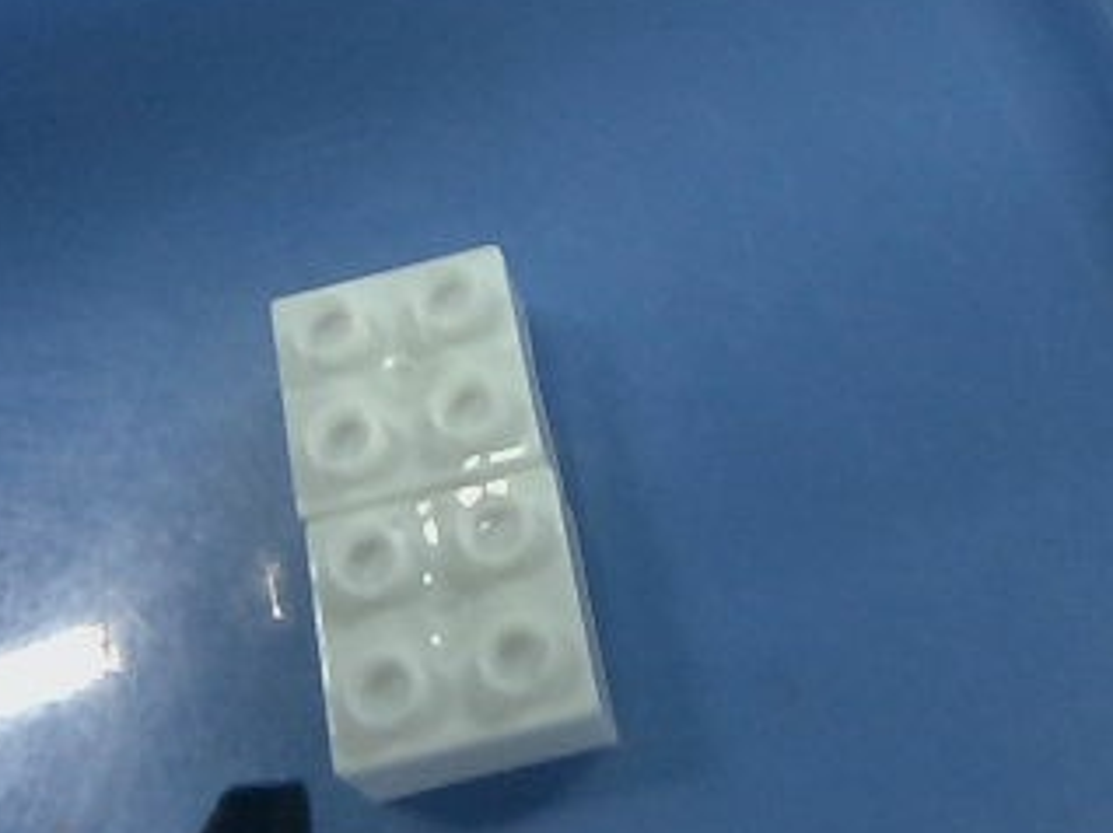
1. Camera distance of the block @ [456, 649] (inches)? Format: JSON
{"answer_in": 7.7}
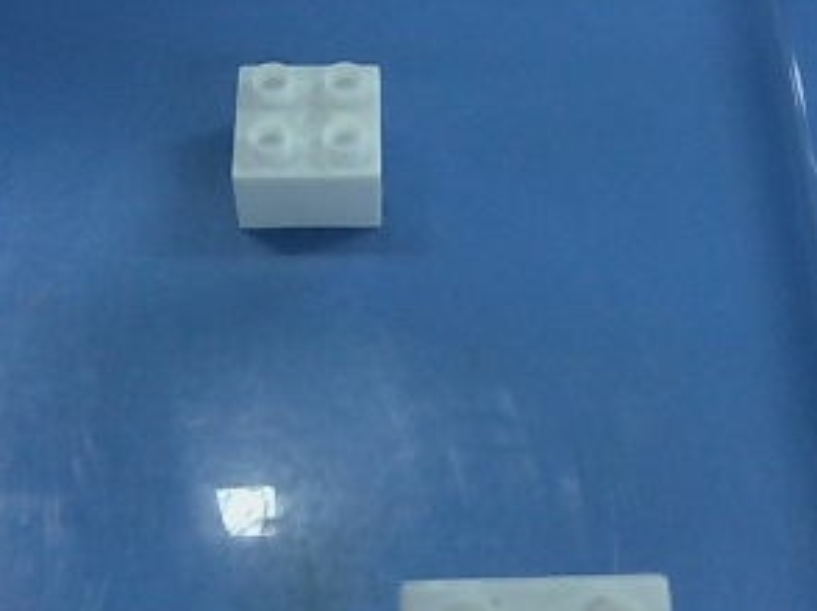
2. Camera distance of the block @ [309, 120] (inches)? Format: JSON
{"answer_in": 11.2}
